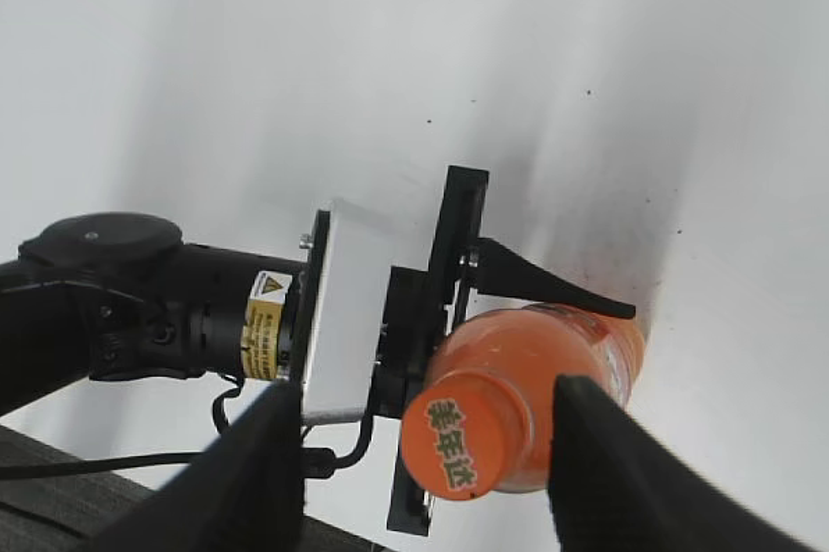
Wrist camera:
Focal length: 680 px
Relative to the gripper's current aim, how far over and up or down is the cap @ (454, 444)? -> right: 0.6cm, then down: 2.9cm
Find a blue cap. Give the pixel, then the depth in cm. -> This image doesn't seem to have a blue cap in it.
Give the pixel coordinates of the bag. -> I can't tell, because I don't see any bag.
